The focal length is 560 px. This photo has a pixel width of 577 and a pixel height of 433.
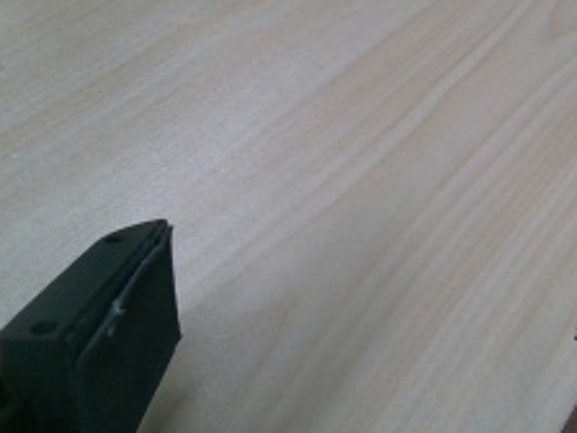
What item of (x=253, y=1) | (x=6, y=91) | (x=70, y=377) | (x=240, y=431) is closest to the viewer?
(x=70, y=377)

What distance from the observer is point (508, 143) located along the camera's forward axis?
16.8cm

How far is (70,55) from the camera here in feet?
0.482

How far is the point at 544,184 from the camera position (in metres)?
0.165

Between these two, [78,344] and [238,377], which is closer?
[78,344]

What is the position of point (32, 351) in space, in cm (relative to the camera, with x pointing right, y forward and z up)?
(-2.8, 6.3, -1.5)

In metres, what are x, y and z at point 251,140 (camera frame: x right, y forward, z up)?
(-0.010, 0.149, 0.020)

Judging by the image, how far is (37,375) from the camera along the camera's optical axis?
63mm

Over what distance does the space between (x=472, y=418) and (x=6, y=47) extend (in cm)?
14.6

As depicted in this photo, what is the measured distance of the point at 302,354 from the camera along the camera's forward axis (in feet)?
0.422

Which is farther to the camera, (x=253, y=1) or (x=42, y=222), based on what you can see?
(x=253, y=1)

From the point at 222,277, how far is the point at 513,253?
81 millimetres

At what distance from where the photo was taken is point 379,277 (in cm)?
14.1

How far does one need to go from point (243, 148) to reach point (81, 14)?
5.7 centimetres

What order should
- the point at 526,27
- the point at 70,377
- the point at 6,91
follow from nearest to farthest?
the point at 70,377 < the point at 6,91 < the point at 526,27

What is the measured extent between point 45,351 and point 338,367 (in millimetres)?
79

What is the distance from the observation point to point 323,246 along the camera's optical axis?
0.141 m

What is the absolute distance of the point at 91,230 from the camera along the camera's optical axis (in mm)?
130

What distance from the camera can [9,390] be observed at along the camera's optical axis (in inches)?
2.54

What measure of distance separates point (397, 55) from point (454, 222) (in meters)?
0.057

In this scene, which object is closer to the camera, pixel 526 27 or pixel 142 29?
pixel 142 29

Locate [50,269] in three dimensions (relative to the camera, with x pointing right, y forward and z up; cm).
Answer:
(-5.1, 12.5, -1.1)

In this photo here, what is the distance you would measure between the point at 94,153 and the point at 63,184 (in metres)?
0.011
